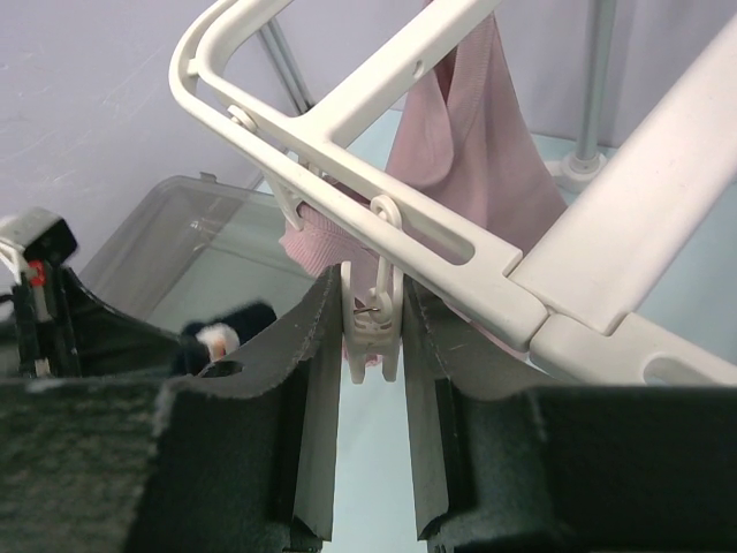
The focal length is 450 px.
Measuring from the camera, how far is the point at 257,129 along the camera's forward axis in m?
0.167

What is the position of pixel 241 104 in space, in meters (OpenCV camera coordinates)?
(-0.044, -0.054, 0.165)

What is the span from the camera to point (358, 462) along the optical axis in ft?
1.612

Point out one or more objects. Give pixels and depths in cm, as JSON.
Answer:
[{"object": "white clip", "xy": [372, 328], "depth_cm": 13.8}]

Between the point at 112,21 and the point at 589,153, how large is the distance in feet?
2.100

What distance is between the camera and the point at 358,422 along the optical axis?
1.710 feet

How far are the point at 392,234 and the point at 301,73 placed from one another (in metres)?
0.739

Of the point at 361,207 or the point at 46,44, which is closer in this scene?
the point at 361,207

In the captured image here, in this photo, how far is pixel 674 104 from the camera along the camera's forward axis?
0.129 m

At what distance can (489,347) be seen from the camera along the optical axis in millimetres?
89

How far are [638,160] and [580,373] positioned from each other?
0.205ft

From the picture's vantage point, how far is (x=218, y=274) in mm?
709

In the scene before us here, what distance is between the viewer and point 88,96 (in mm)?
635

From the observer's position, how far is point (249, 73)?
2.666 ft

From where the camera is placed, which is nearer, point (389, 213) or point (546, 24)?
point (389, 213)

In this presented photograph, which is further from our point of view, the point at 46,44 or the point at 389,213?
the point at 46,44

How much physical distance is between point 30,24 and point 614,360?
0.716m

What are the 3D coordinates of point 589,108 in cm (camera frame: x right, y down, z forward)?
(24.3, -16.1, 50.7)
